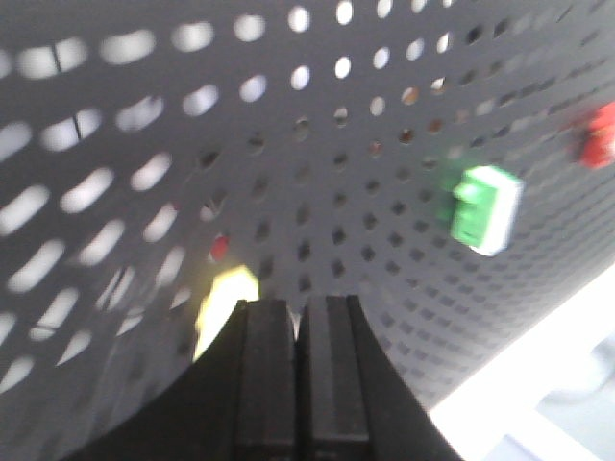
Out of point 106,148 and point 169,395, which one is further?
point 106,148

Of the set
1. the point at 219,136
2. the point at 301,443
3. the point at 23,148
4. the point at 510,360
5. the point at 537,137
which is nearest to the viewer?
the point at 301,443

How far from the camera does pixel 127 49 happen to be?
109 mm

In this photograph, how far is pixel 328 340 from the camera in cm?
9.4

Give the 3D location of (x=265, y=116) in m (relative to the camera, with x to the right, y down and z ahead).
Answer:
(-0.009, -0.027, 0.137)

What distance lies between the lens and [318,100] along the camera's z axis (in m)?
0.145

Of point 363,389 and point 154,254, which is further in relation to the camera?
point 154,254

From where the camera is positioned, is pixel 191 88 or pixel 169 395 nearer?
pixel 169 395

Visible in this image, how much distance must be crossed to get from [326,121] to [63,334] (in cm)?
9.7

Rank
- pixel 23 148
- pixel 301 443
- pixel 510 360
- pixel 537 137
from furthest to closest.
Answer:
pixel 510 360
pixel 537 137
pixel 23 148
pixel 301 443

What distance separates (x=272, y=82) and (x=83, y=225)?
2.48 inches

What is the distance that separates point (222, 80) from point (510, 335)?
0.297 metres

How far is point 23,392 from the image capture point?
0.128m

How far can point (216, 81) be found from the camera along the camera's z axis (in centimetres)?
12.4

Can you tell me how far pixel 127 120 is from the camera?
11.5cm

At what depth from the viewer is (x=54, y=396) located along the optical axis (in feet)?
0.441

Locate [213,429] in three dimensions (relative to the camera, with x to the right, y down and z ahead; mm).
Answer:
(-12, 31, 67)

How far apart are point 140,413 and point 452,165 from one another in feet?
0.537

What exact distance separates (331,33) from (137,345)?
0.358 feet

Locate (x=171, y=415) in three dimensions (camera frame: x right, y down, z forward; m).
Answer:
(-0.018, 0.030, 0.070)

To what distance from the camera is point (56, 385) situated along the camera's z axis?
0.133 meters

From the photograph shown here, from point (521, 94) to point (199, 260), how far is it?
0.159 metres

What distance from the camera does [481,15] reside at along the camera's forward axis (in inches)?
6.86
